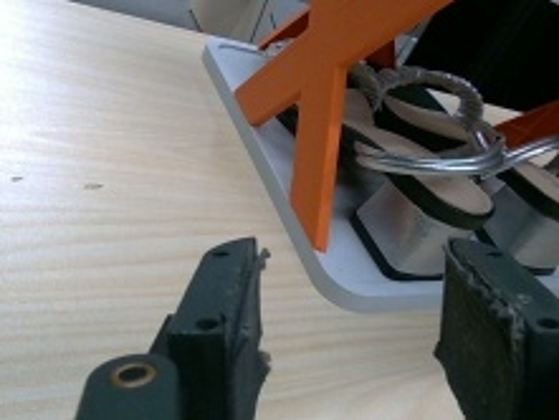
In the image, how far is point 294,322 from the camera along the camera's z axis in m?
0.251

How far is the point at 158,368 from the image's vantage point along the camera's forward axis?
7.0cm

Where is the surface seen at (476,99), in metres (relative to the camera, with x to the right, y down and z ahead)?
(0.162, -0.089, 0.446)

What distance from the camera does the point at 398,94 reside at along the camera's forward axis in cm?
48.6

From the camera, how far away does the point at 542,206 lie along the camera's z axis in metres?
0.319

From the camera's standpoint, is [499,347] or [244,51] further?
[244,51]

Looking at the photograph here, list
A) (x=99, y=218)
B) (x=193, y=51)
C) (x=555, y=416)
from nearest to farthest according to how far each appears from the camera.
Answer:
1. (x=555, y=416)
2. (x=99, y=218)
3. (x=193, y=51)

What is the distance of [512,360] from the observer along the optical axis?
0.072 m

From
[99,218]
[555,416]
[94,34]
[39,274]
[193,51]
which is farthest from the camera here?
[193,51]

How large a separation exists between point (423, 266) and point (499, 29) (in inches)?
49.66

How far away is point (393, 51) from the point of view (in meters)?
0.460

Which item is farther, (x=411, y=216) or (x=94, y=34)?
(x=94, y=34)

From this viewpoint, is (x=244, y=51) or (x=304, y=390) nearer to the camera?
(x=304, y=390)

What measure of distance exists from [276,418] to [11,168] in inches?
6.44

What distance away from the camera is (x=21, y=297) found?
207 mm

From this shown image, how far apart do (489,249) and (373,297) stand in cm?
17.7

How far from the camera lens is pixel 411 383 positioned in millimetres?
250

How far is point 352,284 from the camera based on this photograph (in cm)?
27.0

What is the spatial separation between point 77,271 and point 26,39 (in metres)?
0.189

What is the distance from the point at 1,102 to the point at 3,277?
11.8 centimetres

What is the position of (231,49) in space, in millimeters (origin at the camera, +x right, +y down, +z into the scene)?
(-36, -122, 430)

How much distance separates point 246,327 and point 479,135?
23.8cm

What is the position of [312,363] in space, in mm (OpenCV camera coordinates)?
(15, 67, 236)
